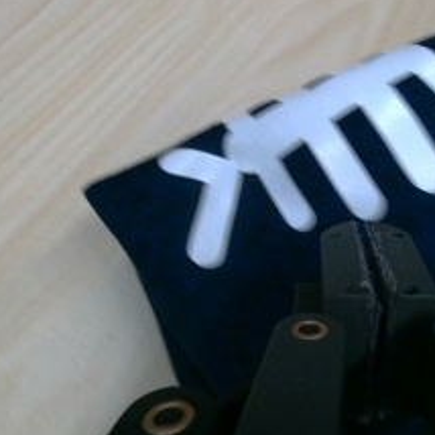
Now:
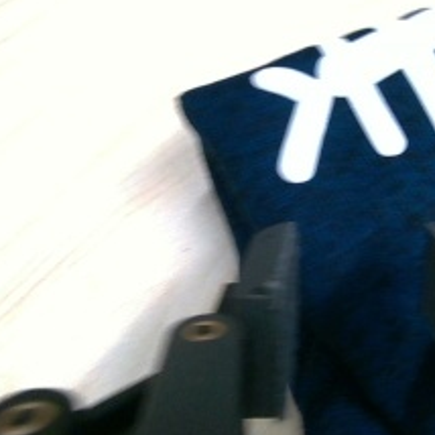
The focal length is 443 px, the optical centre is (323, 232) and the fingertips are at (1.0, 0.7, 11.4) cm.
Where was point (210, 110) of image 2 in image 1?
[117, 200]
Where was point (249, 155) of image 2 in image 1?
[157, 243]
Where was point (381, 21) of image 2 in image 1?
[289, 88]
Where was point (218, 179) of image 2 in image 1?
[136, 265]
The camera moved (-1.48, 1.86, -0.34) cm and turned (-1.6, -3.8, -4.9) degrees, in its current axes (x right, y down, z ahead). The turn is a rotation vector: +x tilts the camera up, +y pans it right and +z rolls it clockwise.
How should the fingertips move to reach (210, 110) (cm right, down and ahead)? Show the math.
In image 1: (117, 200)
Lens distortion: small
Corrected for the turn = (117, 200) rotated by (1.6, 3.8, 4.9) degrees = (155, 173)
Shift in y = 173 - 110 = 63 px
Pixels from centre = 173 - 232 = -59 px
Depth = (focal length * move down - pixels from centre * move ahead) / shift = (443 * 1.86 - (-59) * (-0.34)) / 63 = (823.98 - 20.06) / 63 = 803.92 / 63 = 12.8 cm
Right of the camera = (x - centre x) * depth / focal length = (210 - 323) * 12.8 / 443 = -3.3 cm
Down from the camera = (y - centre y) * depth / focal length = (110 - 232) * 12.8 / 443 = -3.5 cm
From the fingertips = (right, down, depth) - fingertips = (-3.3, -3.5, 12.8) - (1.0, 0.7, 11.4) = (-4.3, -4.2, 1.4) cm
Between the fingers? no
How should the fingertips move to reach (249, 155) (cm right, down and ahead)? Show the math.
In image 1: (157, 243)
Lens distortion: small
Corrected for the turn = (157, 243) rotated by (1.6, 3.8, 4.9) degrees = (190, 218)
Shift in y = 218 - 155 = 63 px
Pixels from centre = 218 - 232 = -14 px
Depth = (focal length * move down - pixels from centre * move ahead) / shift = (443 * 1.86 - (-14) * (-0.34)) / 63 = (823.98 - 4.76) / 63 = 819.22 / 63 = 13.0 cm
Right of the camera = (x - centre x) * depth / focal length = (249 - 323) * 13.0 / 443 = -2.2 cm
Down from the camera = (y - centre y) * depth / focal length = (155 - 232) * 13.0 / 443 = -2.3 cm
From the fingertips = (right, down, depth) - fingertips = (-2.2, -2.3, 13.0) - (1.0, 0.7, 11.4) = (-3.2, -3.0, 1.6) cm
Between the fingers? no
